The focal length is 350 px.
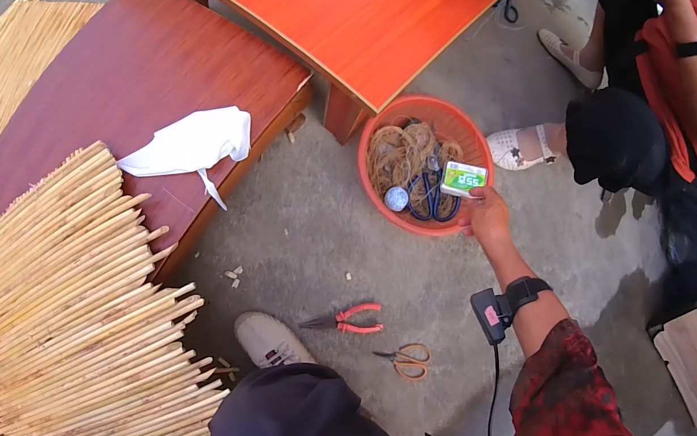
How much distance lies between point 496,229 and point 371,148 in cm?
29.5

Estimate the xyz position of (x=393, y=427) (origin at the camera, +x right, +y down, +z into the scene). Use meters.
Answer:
(0.099, 0.442, 0.644)

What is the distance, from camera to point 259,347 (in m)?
0.578

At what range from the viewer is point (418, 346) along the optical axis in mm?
678

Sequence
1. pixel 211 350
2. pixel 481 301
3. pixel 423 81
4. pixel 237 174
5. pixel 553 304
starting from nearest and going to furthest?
pixel 553 304, pixel 481 301, pixel 237 174, pixel 211 350, pixel 423 81

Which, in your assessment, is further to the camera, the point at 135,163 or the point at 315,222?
the point at 315,222

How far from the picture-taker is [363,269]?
0.683 meters

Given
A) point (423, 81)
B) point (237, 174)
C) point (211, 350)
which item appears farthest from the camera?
point (423, 81)

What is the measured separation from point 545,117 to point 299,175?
0.684 m

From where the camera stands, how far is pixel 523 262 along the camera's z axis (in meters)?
0.421

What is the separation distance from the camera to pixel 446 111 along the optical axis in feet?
2.236

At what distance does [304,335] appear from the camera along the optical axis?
2.106 feet

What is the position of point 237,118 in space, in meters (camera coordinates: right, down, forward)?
(-0.147, -0.134, 0.439)

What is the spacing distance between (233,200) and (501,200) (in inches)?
18.77

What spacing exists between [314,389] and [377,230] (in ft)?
1.458

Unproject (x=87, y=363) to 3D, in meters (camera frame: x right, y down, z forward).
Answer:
(-0.379, 0.208, 0.372)

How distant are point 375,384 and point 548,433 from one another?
1.606 ft

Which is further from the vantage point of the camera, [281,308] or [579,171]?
[281,308]

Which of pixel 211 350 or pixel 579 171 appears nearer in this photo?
pixel 579 171

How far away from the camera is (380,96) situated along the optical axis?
0.454 metres

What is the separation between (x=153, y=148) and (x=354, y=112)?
33.1 cm

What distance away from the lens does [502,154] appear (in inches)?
29.07

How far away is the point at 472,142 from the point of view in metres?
0.683
